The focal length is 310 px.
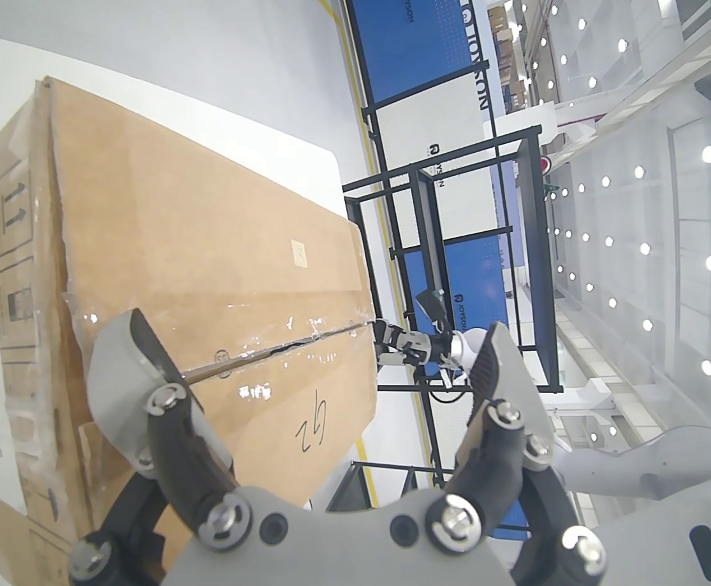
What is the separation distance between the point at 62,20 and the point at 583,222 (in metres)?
5.999

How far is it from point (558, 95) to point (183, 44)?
4902 mm

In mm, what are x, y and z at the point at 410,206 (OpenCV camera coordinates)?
(552, -859, 3128)

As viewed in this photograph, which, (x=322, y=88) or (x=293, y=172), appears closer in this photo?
(x=293, y=172)

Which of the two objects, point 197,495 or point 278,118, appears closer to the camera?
point 197,495

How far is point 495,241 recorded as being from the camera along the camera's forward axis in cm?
294.4

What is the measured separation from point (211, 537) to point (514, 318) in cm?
339.7

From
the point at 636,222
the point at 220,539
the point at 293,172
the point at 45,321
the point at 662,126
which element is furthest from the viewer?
the point at 636,222

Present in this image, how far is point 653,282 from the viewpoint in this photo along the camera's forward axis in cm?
391.7

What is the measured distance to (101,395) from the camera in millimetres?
72

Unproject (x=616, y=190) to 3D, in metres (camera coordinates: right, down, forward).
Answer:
(3.611, -1.430, 4.270)

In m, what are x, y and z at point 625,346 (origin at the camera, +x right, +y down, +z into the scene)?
(3.963, 0.778, 4.398)

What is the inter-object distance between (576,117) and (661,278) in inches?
89.54

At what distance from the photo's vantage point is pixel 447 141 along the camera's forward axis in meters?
2.871

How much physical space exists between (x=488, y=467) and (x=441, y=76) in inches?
133.67

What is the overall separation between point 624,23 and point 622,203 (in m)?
2.123

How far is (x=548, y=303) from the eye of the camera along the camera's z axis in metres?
0.963

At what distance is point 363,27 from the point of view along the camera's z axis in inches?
112.28

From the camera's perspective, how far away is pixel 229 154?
416 mm

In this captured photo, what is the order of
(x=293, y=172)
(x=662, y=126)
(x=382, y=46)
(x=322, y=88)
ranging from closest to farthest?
(x=293, y=172) < (x=322, y=88) < (x=382, y=46) < (x=662, y=126)

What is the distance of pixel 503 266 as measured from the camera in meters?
2.993

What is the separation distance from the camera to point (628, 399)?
13.183 ft
